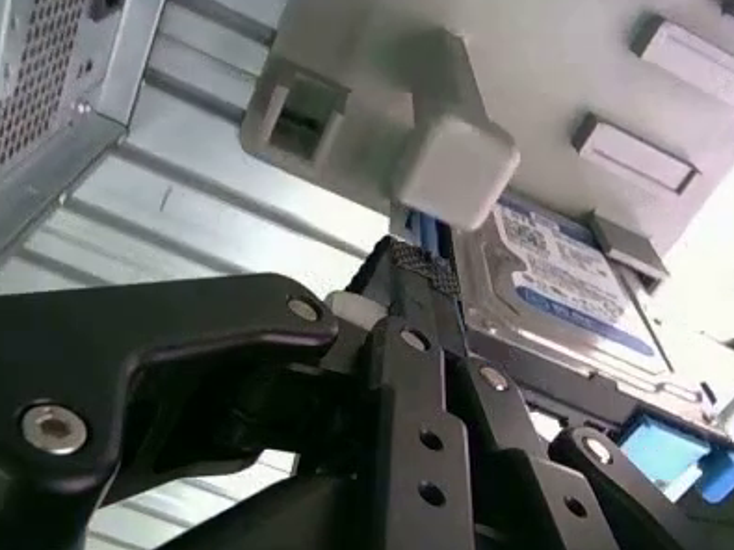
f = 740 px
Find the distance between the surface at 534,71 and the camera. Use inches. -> 13.1 in
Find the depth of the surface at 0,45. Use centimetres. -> 17.4 cm
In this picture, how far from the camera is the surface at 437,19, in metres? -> 0.326 m
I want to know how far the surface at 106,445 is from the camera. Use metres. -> 0.071 m
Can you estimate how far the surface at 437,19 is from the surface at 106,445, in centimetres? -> 28.9 cm
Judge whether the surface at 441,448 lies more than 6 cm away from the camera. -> yep
